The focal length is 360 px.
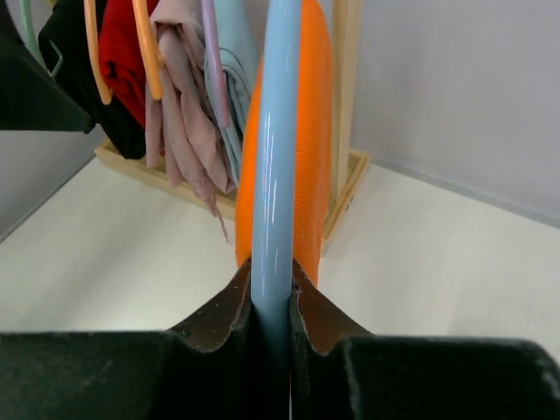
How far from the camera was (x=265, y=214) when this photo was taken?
0.10 m

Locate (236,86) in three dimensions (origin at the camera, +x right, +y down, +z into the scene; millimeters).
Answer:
(-48, -137, 395)

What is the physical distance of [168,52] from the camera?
1.291 ft

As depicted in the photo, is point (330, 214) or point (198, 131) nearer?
point (198, 131)

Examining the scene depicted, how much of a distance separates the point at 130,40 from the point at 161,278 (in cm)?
41.2

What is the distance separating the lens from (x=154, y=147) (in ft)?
1.62

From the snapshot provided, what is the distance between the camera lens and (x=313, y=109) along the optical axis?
198 mm

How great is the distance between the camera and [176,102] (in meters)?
0.42

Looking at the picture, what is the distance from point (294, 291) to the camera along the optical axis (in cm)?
10.2

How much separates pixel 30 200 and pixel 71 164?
124 mm

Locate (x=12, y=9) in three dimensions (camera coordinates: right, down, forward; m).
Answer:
(-0.495, -0.371, 0.656)

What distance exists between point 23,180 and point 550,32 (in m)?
1.02

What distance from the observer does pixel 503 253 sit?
645 mm

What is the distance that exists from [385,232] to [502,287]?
0.717 feet

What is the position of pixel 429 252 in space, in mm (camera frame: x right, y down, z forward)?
(279, 80, 656)

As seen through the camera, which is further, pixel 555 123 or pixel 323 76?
pixel 555 123

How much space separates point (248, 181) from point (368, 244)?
1.765 ft

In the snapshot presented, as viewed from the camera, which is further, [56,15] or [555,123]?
[555,123]

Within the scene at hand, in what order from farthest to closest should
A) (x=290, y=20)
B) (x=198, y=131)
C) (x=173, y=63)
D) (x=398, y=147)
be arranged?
(x=398, y=147)
(x=198, y=131)
(x=173, y=63)
(x=290, y=20)

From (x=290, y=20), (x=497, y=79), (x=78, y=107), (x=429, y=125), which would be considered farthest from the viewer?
(x=429, y=125)

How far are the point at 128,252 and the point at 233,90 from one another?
17.73 inches

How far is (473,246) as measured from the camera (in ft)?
2.16

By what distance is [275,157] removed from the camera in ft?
0.34
